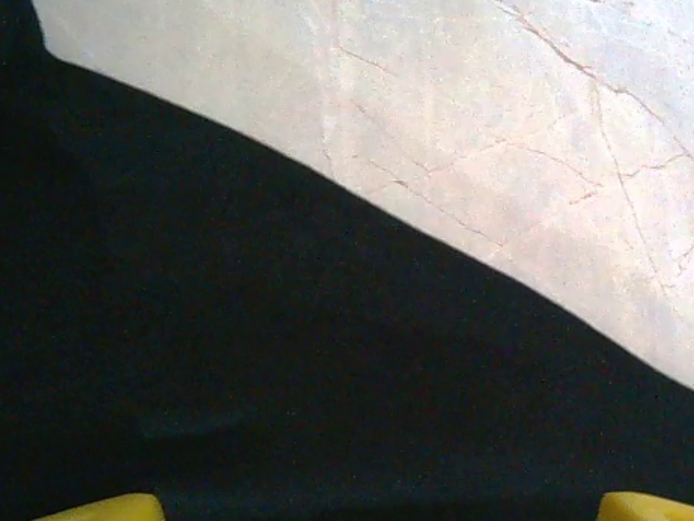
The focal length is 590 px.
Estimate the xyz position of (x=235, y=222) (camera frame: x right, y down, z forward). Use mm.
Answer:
(-19, -6, 104)

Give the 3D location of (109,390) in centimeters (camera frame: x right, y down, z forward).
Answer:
(-3.8, 2.1, 9.5)

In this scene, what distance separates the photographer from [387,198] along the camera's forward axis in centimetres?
11.3

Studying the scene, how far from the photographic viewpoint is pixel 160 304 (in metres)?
0.10

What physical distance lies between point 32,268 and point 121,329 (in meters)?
0.02

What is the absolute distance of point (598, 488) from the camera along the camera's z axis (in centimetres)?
11.9

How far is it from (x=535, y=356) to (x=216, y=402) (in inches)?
2.49

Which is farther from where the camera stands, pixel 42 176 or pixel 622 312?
pixel 622 312

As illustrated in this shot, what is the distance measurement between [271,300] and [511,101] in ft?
0.21

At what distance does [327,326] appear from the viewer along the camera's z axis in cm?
10.7

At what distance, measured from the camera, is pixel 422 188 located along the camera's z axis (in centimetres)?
11.5

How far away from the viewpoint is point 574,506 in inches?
4.60

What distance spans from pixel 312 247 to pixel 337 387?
0.03 meters

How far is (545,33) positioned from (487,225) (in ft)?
0.15

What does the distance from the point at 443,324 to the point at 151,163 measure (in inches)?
2.35

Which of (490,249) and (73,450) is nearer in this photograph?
(73,450)

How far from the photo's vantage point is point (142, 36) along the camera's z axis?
104 mm

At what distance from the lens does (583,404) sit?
0.393 feet

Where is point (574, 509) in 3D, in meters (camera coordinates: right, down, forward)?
(0.047, 0.052, 0.117)

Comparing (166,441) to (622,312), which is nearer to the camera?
(166,441)

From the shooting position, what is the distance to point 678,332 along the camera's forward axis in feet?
0.42
